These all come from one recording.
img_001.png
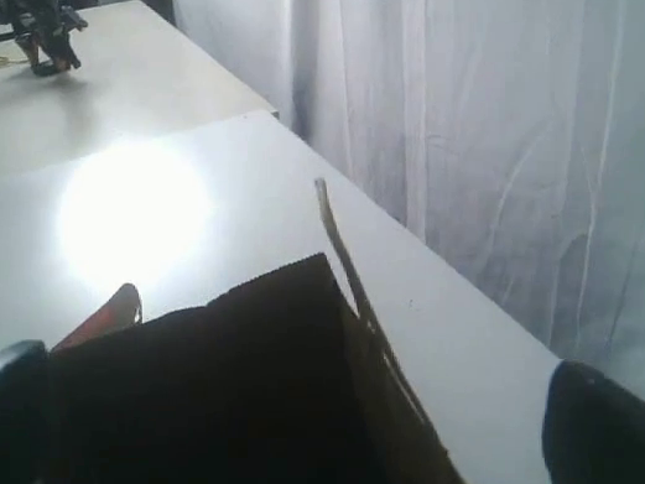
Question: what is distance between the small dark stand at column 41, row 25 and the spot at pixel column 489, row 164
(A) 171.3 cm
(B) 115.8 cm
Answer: (B)

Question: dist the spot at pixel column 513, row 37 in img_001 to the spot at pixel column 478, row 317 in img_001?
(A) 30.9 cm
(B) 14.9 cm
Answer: (A)

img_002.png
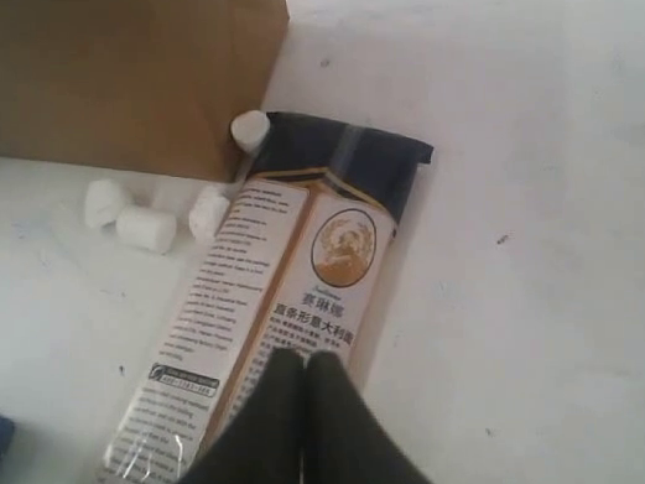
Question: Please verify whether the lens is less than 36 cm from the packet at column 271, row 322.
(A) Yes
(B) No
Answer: (A)

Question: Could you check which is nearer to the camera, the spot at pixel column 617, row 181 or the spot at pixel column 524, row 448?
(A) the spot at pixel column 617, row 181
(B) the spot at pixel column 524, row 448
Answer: (B)

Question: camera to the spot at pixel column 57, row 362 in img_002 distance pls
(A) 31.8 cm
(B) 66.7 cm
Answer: (A)

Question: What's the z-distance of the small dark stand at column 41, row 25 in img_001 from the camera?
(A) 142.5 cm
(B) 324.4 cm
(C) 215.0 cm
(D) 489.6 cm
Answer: (A)

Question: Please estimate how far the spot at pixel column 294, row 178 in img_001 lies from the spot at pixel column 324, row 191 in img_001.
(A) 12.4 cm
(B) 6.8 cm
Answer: (B)

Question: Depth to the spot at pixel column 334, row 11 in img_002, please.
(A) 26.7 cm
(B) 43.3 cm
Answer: (B)

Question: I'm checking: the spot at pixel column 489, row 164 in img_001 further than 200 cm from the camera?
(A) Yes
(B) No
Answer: (B)

